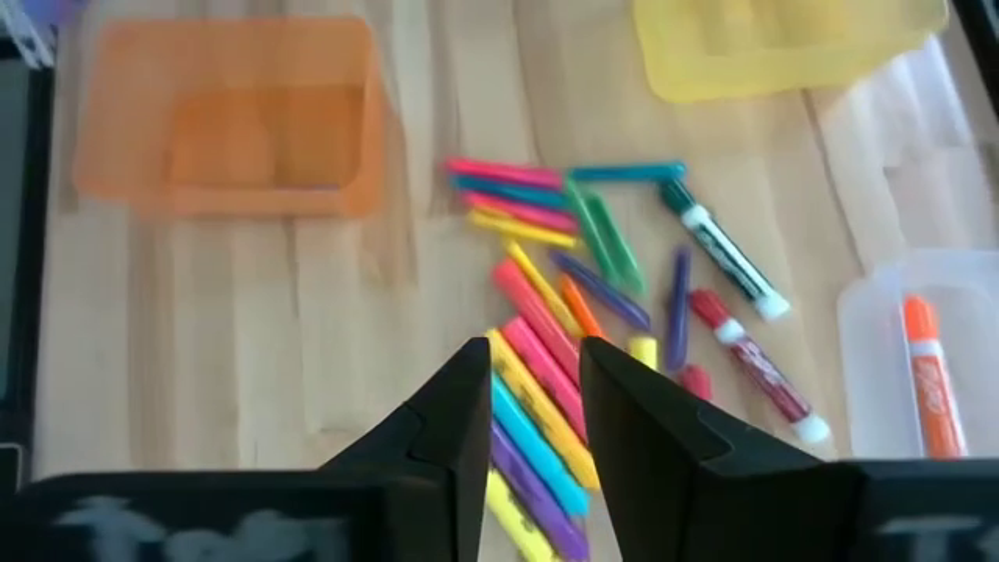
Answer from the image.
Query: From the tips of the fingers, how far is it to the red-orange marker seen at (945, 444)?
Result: 35.4 cm from the fingertips.
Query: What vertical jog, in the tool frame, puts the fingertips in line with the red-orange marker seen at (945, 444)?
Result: In the gripper frame, the vertical correction needed to align with the red-orange marker seen at (945, 444) is 15.5 cm down.
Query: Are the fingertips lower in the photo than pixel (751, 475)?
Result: No.
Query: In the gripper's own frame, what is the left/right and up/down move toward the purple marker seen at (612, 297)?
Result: To line the gripper up with the purple marker seen at (612, 297) in its own frame, it should move 7.0 cm to the right and 8.1 cm down.
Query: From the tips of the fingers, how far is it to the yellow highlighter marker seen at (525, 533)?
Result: 24.5 cm from the fingertips.
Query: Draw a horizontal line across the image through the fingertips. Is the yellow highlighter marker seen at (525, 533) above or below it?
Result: In the image, the yellow highlighter marker seen at (525, 533) is below the fingertips.
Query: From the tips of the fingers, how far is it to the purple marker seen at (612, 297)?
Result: 25.2 cm from the fingertips.
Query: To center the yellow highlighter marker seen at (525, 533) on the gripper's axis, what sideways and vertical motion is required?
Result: You'd move 0.8 cm to the right and 20.1 cm down.
